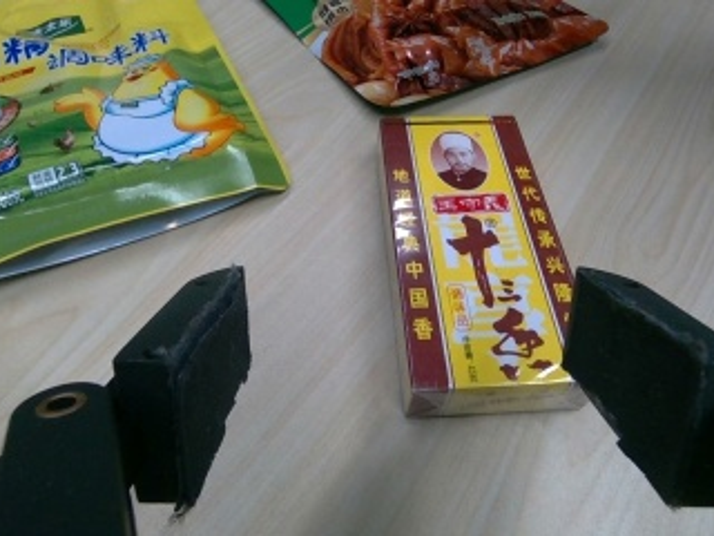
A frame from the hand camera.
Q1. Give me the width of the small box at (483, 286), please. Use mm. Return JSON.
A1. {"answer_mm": 59}

